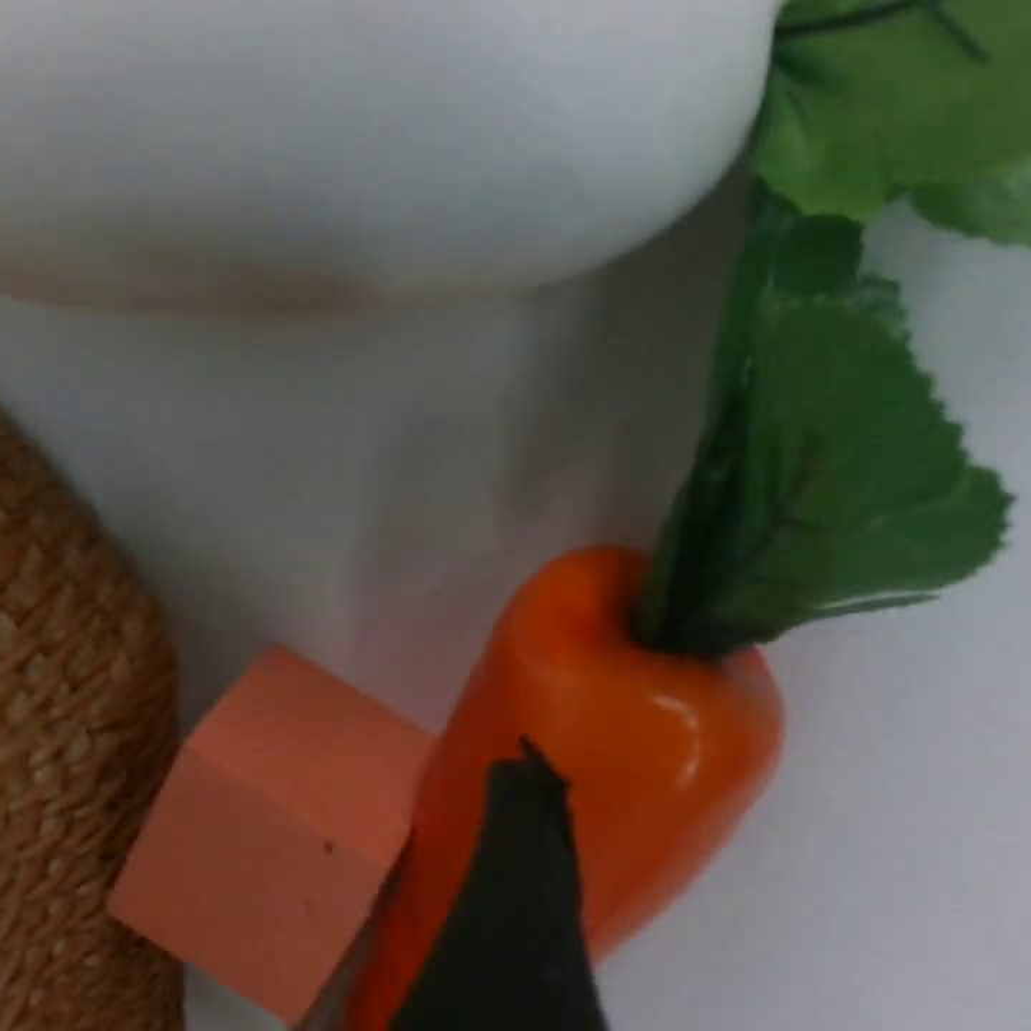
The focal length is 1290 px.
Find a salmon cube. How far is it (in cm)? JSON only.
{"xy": [265, 831], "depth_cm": 17.3}
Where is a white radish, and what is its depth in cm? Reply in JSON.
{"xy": [274, 145], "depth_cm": 14.1}
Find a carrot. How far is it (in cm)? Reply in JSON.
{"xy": [615, 746], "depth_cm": 15.2}
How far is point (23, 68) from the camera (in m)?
0.15
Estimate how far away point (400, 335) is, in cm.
19.1
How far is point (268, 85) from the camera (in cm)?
13.8
